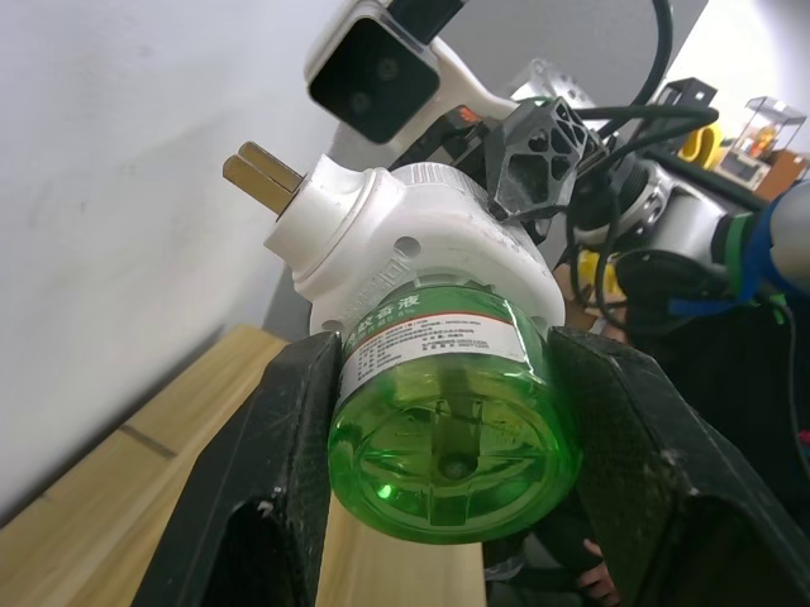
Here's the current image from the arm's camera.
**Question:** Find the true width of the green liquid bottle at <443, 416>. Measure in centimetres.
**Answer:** Approximately 3.6 centimetres.

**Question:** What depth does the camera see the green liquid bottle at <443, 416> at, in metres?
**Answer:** The camera is 0.079 metres from the green liquid bottle at <443, 416>.

